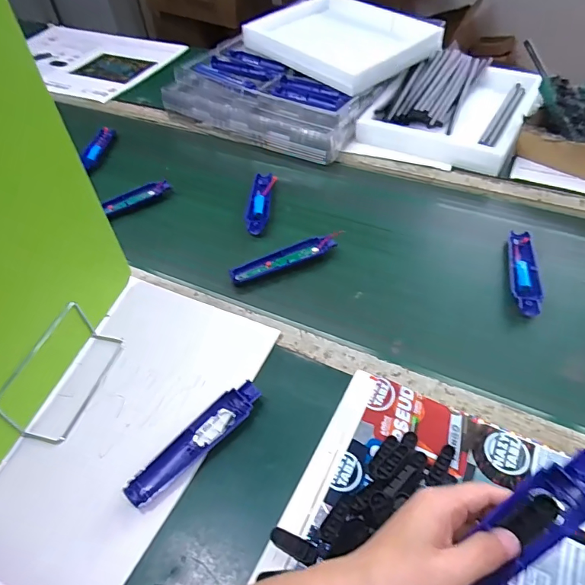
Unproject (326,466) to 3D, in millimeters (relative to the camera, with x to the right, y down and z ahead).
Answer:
(36, 184, 459)

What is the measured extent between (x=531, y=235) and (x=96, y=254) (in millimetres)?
630

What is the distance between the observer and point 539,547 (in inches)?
11.67

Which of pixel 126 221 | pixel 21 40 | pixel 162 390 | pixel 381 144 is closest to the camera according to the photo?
pixel 21 40

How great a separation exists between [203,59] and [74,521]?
971 millimetres

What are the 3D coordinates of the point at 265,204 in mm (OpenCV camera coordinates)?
(-48, -155, 763)

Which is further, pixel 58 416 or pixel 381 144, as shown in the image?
pixel 381 144

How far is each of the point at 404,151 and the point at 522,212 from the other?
0.823 ft

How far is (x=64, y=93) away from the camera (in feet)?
3.67

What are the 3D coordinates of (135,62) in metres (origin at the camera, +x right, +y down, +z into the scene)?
(-0.453, -0.664, 1.251)

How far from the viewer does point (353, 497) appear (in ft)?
1.38

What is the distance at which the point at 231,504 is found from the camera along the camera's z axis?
0.45 metres

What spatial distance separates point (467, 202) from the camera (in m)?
0.76

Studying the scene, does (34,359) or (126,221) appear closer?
(34,359)

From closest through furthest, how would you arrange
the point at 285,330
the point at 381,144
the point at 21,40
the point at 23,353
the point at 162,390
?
the point at 21,40, the point at 23,353, the point at 162,390, the point at 285,330, the point at 381,144

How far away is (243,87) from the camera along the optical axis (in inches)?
36.95

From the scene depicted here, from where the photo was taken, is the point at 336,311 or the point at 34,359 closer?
the point at 34,359

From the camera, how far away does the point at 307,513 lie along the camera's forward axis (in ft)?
1.41

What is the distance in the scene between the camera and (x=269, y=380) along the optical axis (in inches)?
21.30

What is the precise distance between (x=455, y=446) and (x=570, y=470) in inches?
6.66

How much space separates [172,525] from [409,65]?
961 millimetres

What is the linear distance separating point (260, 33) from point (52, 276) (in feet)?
2.67

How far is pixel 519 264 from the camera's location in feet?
2.08
